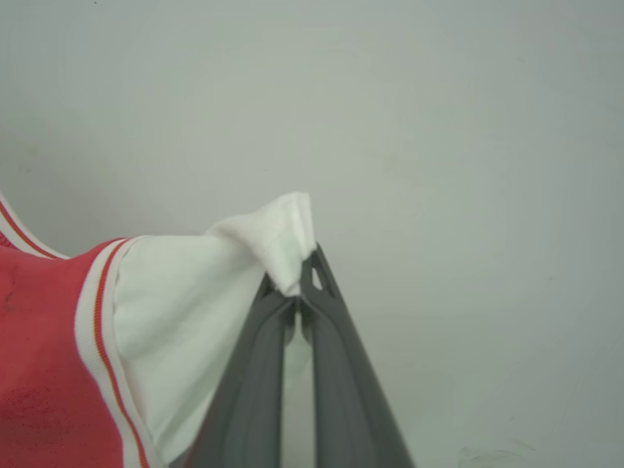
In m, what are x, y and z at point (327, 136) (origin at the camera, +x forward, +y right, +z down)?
(0.316, 0.015, -0.097)

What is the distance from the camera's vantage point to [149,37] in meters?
0.303

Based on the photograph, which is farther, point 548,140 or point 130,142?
point 130,142

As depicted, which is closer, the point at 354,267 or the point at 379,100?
the point at 379,100

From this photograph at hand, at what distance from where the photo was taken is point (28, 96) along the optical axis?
1.115ft

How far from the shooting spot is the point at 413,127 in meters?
0.303

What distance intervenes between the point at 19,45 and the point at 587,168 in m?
0.605

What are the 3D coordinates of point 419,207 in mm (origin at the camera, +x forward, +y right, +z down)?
(328, 110, -28)

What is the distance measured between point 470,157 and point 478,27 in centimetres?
11.1

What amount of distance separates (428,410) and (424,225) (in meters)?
0.255

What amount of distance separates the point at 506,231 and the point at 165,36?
0.394 meters

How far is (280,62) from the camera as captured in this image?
0.298 m

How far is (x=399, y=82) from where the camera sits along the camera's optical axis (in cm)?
29.2

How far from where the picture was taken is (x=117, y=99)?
12.93 inches

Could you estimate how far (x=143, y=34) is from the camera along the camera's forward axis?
303 mm

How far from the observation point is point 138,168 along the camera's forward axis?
0.353 metres

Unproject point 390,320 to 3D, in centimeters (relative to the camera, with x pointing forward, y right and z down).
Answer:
(37.8, 9.2, 10.2)

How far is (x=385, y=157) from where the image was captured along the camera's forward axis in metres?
0.316

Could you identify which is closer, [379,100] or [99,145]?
[379,100]

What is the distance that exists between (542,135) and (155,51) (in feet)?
1.255

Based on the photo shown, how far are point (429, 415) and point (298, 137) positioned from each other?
0.389m
